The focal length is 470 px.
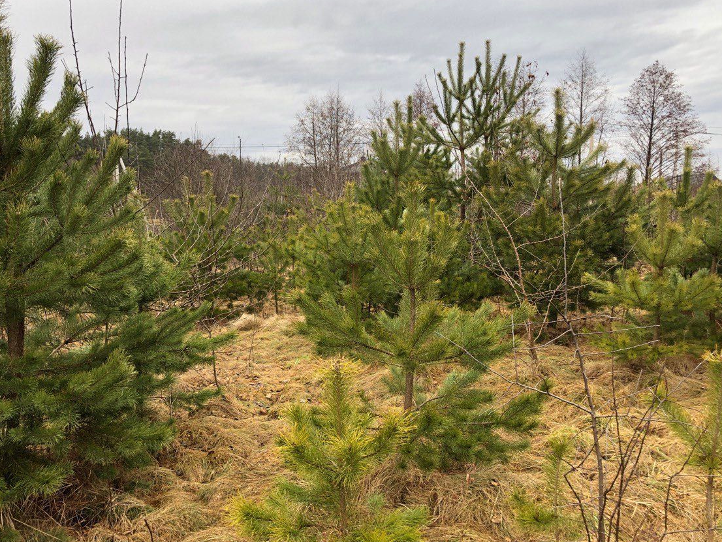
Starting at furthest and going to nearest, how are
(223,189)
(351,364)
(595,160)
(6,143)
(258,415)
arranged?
(223,189), (595,160), (258,415), (6,143), (351,364)

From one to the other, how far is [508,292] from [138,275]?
16.2 ft

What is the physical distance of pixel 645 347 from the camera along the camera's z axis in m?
4.58

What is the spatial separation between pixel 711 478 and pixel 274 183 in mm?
22775

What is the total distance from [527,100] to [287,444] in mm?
18032

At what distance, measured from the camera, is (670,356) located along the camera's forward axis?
18.0 feet

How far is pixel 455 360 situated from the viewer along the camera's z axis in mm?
3050

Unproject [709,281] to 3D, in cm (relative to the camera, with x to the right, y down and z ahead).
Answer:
(326, 10, 438)

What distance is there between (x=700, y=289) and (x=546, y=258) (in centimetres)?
166

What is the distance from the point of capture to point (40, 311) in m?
3.29

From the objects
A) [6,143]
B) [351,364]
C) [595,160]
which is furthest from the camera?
[595,160]

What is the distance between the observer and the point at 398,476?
3.32 metres

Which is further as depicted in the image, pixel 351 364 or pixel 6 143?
pixel 6 143

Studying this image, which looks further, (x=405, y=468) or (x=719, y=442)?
(x=405, y=468)

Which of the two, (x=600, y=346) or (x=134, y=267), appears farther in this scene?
(x=600, y=346)

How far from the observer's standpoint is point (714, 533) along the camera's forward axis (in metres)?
2.45

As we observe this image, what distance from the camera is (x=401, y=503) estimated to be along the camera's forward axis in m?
3.08

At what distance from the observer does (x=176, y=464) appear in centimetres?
370

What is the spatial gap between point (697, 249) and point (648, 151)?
1875 centimetres

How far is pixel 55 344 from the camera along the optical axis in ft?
10.5

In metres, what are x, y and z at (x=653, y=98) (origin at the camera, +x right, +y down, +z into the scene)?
(12.53, -7.37, 20.35)

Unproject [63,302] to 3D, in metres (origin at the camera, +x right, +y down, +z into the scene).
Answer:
(-1.81, 0.19, 2.88)

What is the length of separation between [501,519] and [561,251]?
4.11m
